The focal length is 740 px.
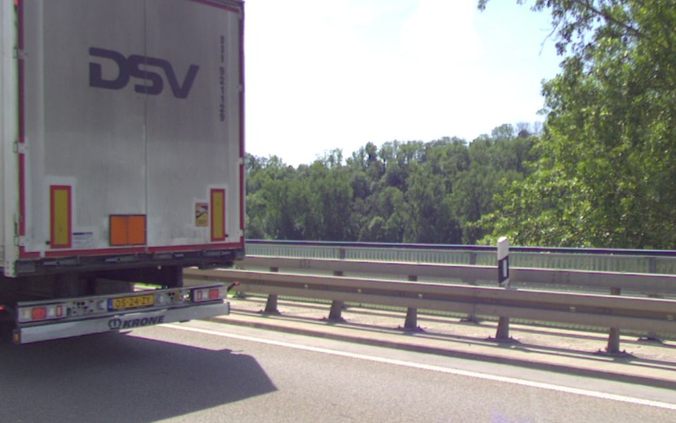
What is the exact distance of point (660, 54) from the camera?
68.8 ft

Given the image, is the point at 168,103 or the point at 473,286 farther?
the point at 473,286

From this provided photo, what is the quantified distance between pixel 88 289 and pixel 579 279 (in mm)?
4807

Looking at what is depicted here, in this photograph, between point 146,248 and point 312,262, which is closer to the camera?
point 146,248

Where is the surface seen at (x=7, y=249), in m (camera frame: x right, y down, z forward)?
(-2.96, 0.34, 6.87)

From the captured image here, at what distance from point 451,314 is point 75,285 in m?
5.05

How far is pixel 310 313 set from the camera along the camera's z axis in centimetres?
1082

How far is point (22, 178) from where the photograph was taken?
655 centimetres

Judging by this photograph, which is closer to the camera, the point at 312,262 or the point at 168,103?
the point at 168,103

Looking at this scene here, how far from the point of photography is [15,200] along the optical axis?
6603mm

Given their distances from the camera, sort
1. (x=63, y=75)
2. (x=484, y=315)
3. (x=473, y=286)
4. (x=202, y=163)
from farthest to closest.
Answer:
(x=484, y=315) → (x=473, y=286) → (x=202, y=163) → (x=63, y=75)

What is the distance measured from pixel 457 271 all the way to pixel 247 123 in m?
3.24

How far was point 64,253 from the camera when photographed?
6.06 metres

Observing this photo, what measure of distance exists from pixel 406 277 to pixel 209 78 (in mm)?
4945

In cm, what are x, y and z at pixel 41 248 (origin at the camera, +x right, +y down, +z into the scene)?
(-247, 30, 637)

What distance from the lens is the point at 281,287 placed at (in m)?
7.37

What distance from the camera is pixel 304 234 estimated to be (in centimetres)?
723

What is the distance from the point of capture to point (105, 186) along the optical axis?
5783mm

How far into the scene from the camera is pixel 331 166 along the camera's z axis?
7.71m

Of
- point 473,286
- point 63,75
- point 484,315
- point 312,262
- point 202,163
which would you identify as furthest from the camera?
point 484,315

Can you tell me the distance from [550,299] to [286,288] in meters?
2.73

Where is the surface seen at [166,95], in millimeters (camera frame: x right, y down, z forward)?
(-1385, -917, 6119)

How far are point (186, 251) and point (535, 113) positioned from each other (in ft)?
86.5
